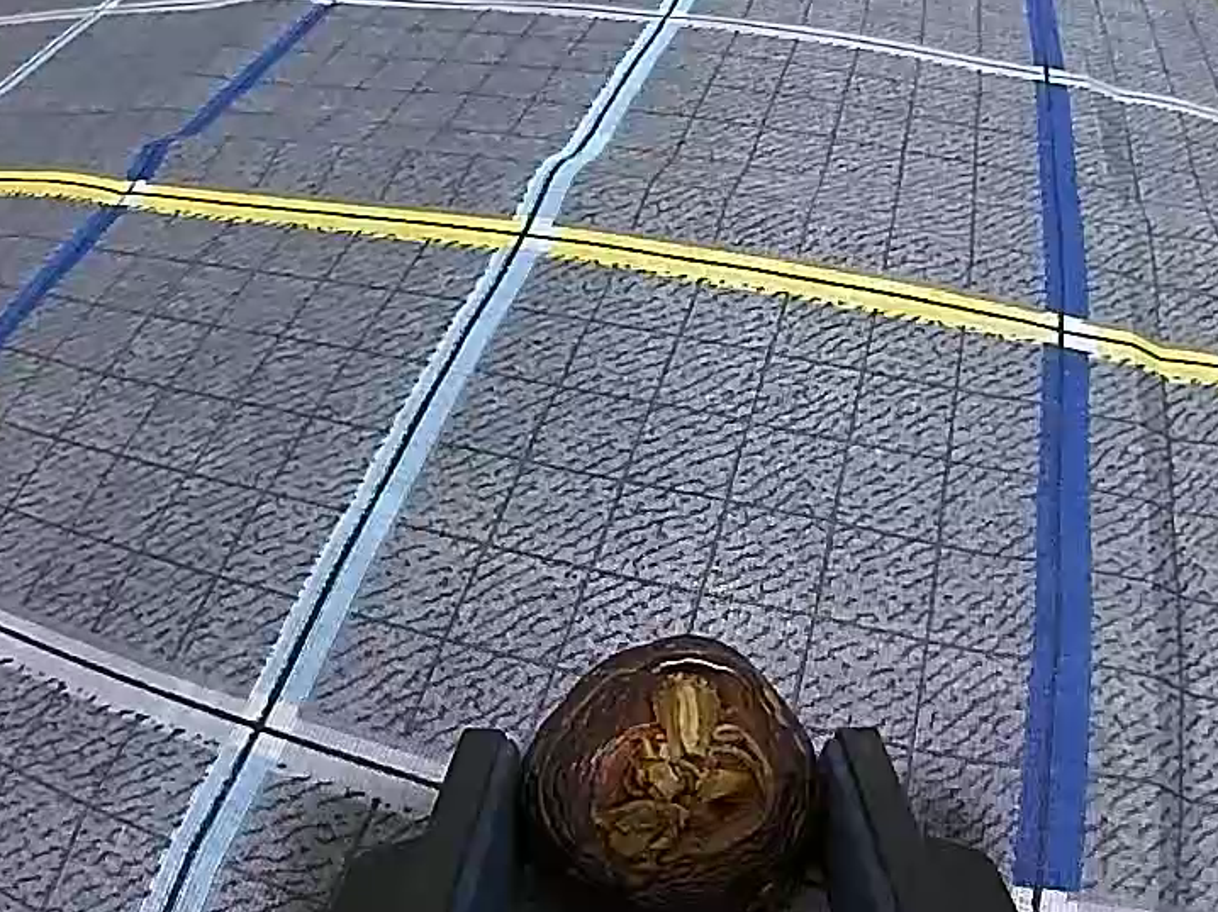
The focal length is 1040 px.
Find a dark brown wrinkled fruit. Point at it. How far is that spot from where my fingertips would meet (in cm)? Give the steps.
Where the fingertips would meet: at (669, 783), depth ≈ 12.9 cm
Dark brown wrinkled fruit: at (665, 795), depth ≈ 10.7 cm
Forward = object depth - fingertip depth = 10.7 - 12.9 = -2.2 cm
Right of the fingertips ≈ -0.1 cm
Down from the fingertips ≈ -0.5 cm
Distance = sqrt(forward^2 + right^2 + down^2) = sqrt((-2.2)^2 + (-0.1)^2 + (-0.5)^2) = 2.3 cm
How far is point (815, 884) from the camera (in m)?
0.120
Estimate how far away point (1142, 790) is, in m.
0.125
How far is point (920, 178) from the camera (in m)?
0.213
